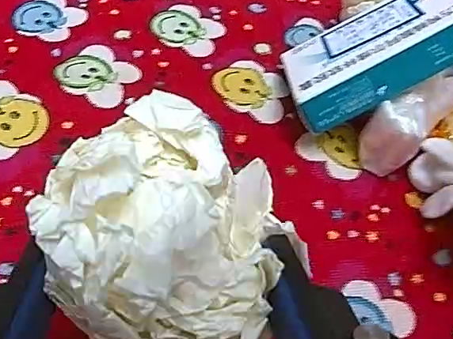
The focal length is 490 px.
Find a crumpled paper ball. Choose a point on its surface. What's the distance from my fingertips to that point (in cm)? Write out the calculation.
Where the fingertips would meet: pixel (164, 246), depth ≈ 13.1 cm
Crumpled paper ball: pixel (160, 230), depth ≈ 9.0 cm
Forward = object depth - fingertip depth = 9.0 - 13.1 = -4.1 cm
Right of the fingertips ≈ -0.1 cm
Down from the fingertips ≈ -1.4 cm
Straight-line distance = √(forward² + right² + down²) = √((-4.1)² + (-0.1)² + (-1.4)²) = 4.3 cm
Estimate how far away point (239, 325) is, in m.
0.094
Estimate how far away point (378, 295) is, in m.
0.162
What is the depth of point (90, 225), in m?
0.090
